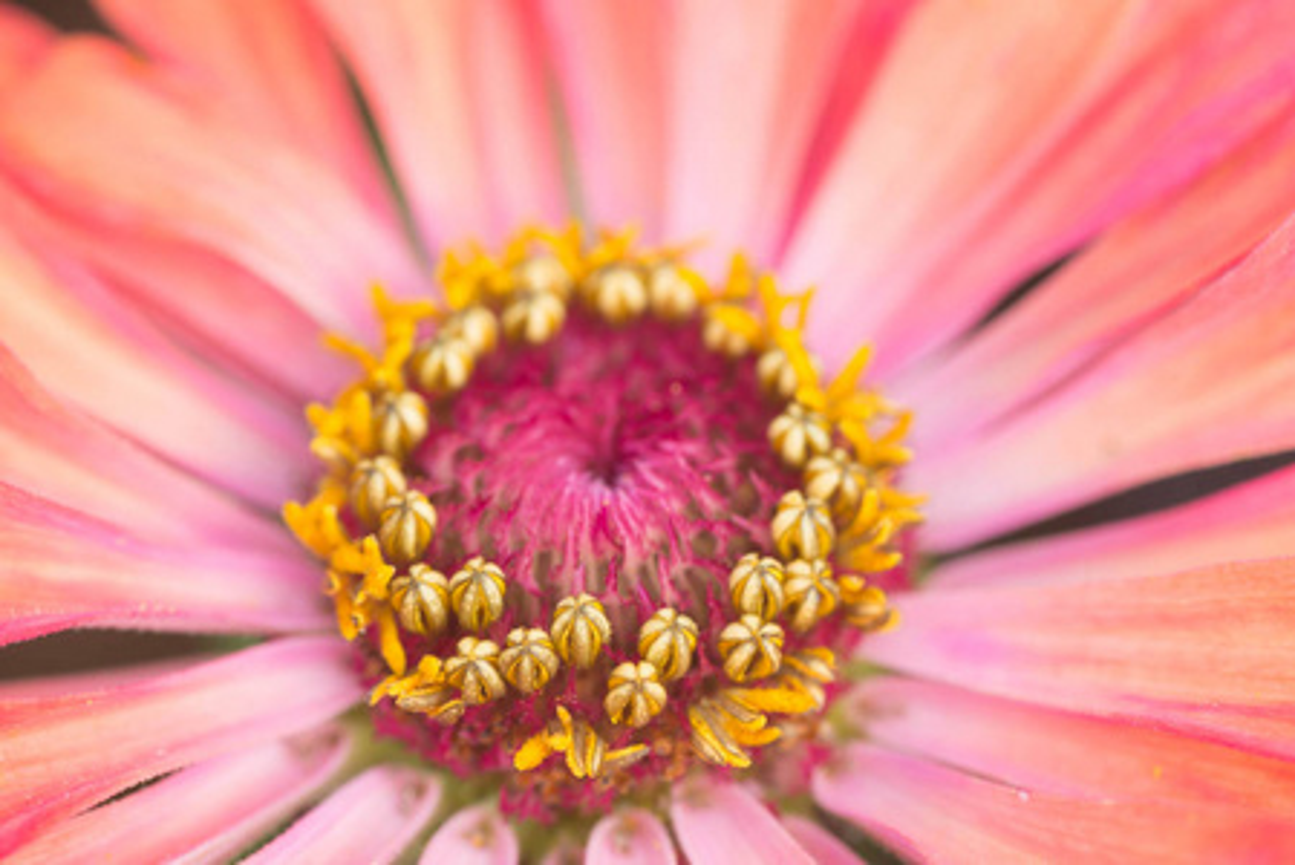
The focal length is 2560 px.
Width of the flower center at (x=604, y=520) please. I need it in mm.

23 mm.

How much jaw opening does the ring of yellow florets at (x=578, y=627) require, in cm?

2.2 cm.

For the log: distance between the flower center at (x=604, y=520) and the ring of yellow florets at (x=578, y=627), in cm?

0.5 cm.

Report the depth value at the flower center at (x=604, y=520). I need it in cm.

9.3 cm.

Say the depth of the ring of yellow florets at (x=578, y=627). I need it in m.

0.090 m.

